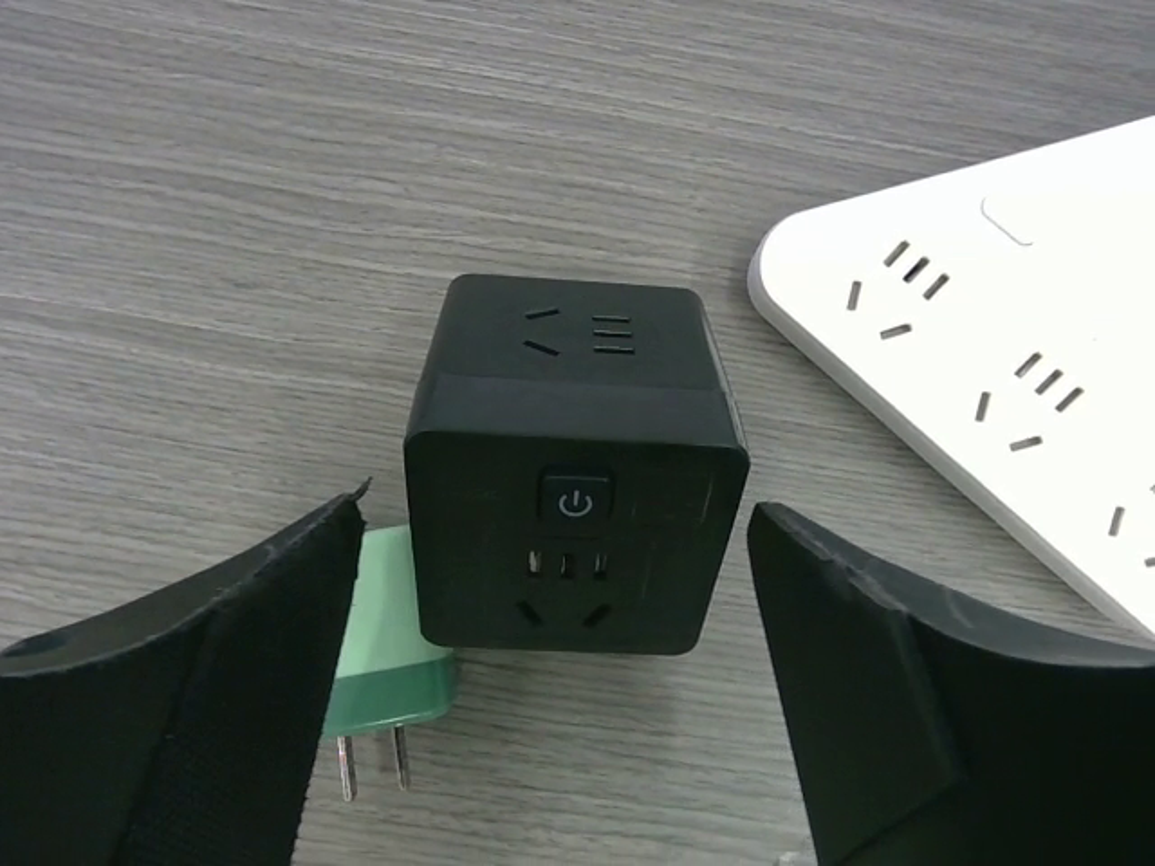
<question>For a two-finger grasp, how wide is the black cube socket in cm? Tell me briefly.</question>
<answer>It measures about 6.0 cm.</answer>
<question>Depth of the black cube socket from the viewer in cm? Tell me briefly.</question>
<answer>Estimated at 12.2 cm.</answer>
<question>what is distance between the green plug at (401, 659) and the black cube socket at (574, 460)
Report lengths in cm. Tell me briefly.</question>
<answer>7.1 cm or so.</answer>
